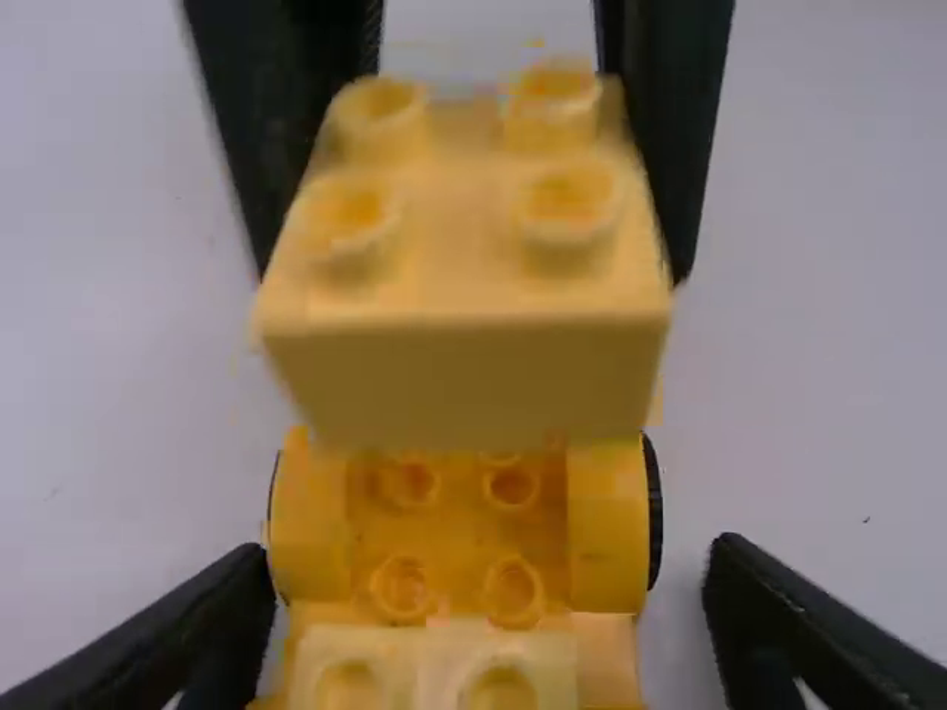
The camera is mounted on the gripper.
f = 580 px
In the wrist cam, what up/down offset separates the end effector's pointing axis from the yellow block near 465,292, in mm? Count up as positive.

+57

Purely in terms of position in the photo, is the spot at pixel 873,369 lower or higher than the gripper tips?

higher

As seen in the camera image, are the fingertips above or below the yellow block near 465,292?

below

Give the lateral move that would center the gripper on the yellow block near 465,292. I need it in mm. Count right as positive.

-2

